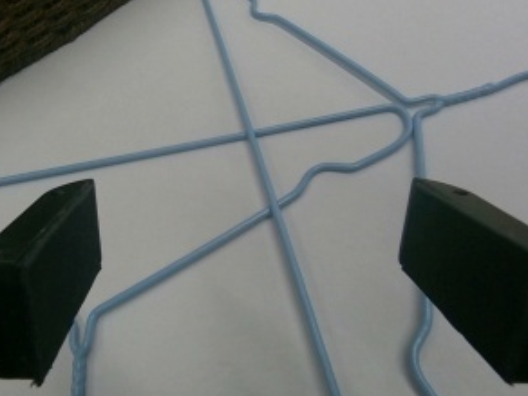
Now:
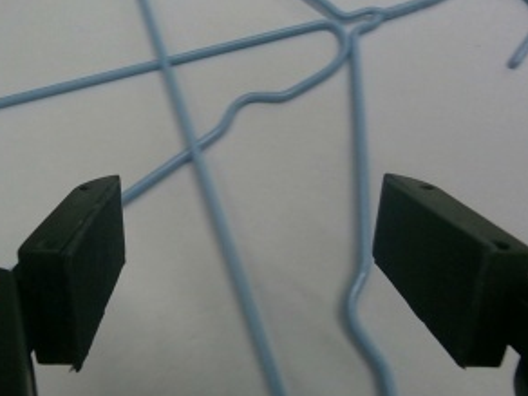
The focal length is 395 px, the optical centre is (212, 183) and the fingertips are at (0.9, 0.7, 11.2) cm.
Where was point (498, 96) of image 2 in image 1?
out of view
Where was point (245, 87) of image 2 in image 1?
[319, 158]
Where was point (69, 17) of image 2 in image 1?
[171, 94]
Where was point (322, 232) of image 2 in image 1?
[387, 286]
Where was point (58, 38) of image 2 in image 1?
[161, 111]
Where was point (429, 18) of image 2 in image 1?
[488, 106]
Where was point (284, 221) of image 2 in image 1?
[353, 275]
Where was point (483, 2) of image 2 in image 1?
out of view
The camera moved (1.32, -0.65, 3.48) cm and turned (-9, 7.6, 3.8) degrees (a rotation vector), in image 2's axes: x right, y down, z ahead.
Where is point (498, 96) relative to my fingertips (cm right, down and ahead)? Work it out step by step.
Match in image 1: out of view, so can't triangulate
Depth: about 18.8 cm
Right of the camera: about 13.8 cm
Down from the camera: about -4.2 cm
From the fingertips = (right, down, depth) - fingertips = (13.8, -4.2, 18.8) - (0.9, 0.7, 11.2) = (12.9, -4.9, 7.6) cm
Between the fingers? no
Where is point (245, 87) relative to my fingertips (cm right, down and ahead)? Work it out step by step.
Match in image 1: (319, 158)
Lens distortion: small, but the point shifts too little to triangulate reliably
Depth: about 20.1 cm
Right of the camera = (x - centre x) * depth / focal length = (245 - 212) * 20.1 / 395 = 1.7 cm
Down from the camera = (y - centre y) * depth / focal length = (87 - 183) * 20.1 / 395 = -4.9 cm
From the fingertips = (right, down, depth) - fingertips = (1.7, -4.9, 20.1) - (0.9, 0.7, 11.2) = (0.8, -5.6, 8.9) cm
Between the fingers? no
